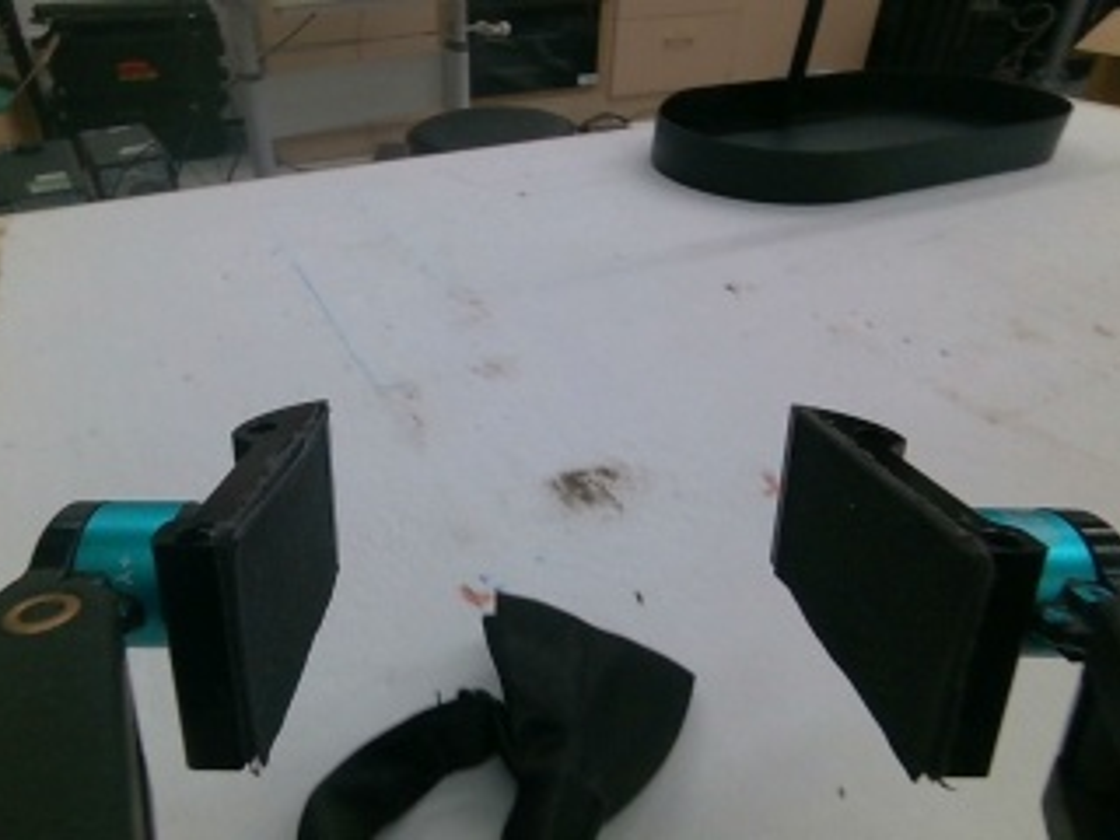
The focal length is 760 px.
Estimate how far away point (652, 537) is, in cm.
21.3
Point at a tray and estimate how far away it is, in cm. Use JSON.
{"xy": [862, 166], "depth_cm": 41.7}
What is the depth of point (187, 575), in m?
0.070
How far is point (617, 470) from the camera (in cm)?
23.7
